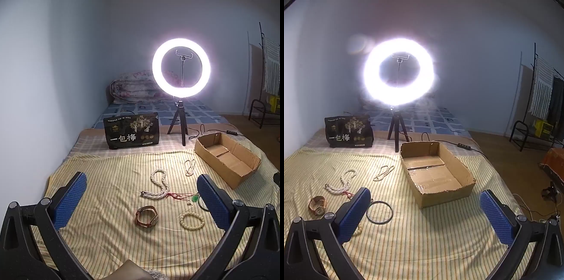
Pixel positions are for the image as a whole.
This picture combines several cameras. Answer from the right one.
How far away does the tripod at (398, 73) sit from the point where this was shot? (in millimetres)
483
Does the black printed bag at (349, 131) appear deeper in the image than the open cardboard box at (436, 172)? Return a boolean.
True
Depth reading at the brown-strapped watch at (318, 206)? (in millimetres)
247
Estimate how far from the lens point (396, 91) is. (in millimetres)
517
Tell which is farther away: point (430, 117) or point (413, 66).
point (430, 117)
